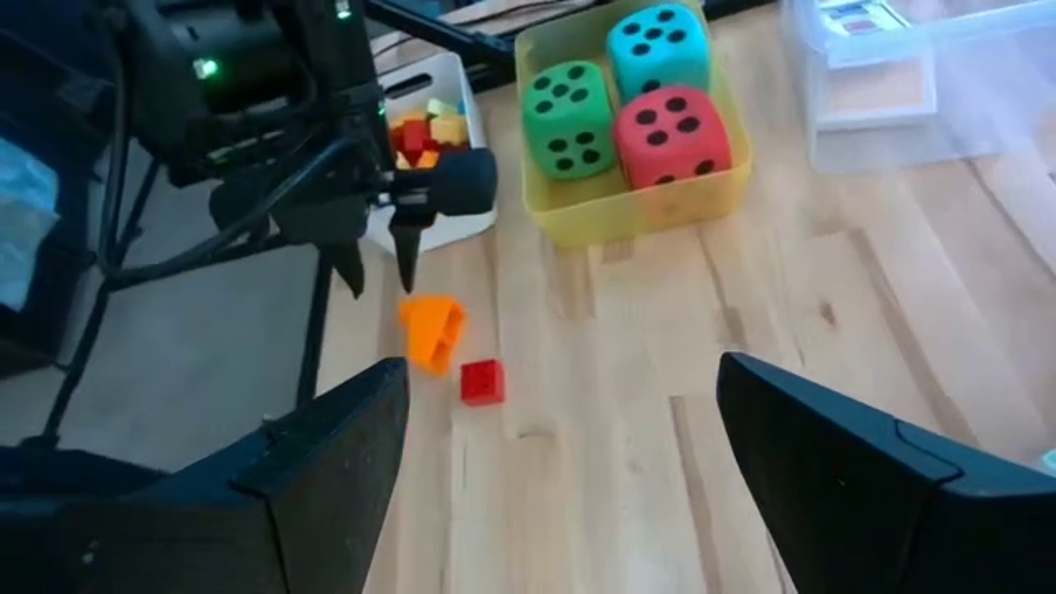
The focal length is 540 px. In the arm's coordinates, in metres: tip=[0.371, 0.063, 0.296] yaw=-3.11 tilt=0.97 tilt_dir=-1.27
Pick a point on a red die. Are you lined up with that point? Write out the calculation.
Red die: pixel (672, 142)
Going straight down, the gripper lands at: (705, 555)
Offset right in the image ≈ 0.028 m, ignoring height (the point only appears left of the landing spot because of the viewpoint)
Offset up in the image ≈ 0.280 m
Image right, in the arm's axes = (cos(yaw), sin(yaw)) = (cos(-3.11), sin(-3.11)) = (-1.000, -0.032)
Image up, in the arm's axes = (-sin(yaw), cos(yaw)) = (0.032, -1.000)
Move = offset right · image right + offset up · image up = 0.028 · (-1.000, -0.032) + 0.280 · (0.032, -1.000) = (-0.019, -0.281) m
Goal = tip + move = (0.371, 0.063) + (-0.019, -0.281) = (0.352, -0.218) m
Length of the move = √((-0.019)² + (-0.281)²) = 0.282 m
Lined up (within 0.02 m)? 0.282 ≥ 0.02, so no
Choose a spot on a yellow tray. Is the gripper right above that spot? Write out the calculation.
Yellow tray: pixel (588, 212)
Going straight down, the gripper lands at: (705, 555)
Offset right in the image ≈ -0.050 m
Offset up in the image ≈ 0.261 m
Image right, in the arm's axes = (cos(yaw), sin(yaw)) = (cos(-3.11), sin(-3.11)) = (-1.000, -0.032)
Image up, in the arm's axes = (-sin(yaw), cos(yaw)) = (0.032, -1.000)
Move = offset right · image right + offset up · image up = -0.050 · (-1.000, -0.032) + 0.261 · (0.032, -1.000) = (0.058, -0.259) m
Goal = tip + move = (0.371, 0.063) + (0.058, -0.259) = (0.429, -0.196) m
Length of the move = √(0.058² + (-0.259)²) = 0.265 m
Lined up (within 0.02 m)? 0.265 ≥ 0.02, so no
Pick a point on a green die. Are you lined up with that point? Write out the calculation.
Green die: pixel (566, 113)
Going straight down, the gripper lands at: (705, 555)
Offset right in the image ≈ -0.054 m
Offset up in the image ≈ 0.345 m
Image right, in the arm's axes = (cos(yaw), sin(yaw)) = (cos(-3.11), sin(-3.11)) = (-1.000, -0.032)
Image up, in the arm's axes = (-sin(yaw), cos(yaw)) = (0.032, -1.000)
Move = offset right · image right + offset up · image up = -0.054 · (-1.000, -0.032) + 0.345 · (0.032, -1.000) = (0.065, -0.343) m
Goal = tip + move = (0.371, 0.063) + (0.065, -0.343) = (0.436, -0.280) m
Length of the move = √(0.065² + (-0.343)²) = 0.349 m
Lined up (within 0.02 m)? 0.349 ≥ 0.02, so no
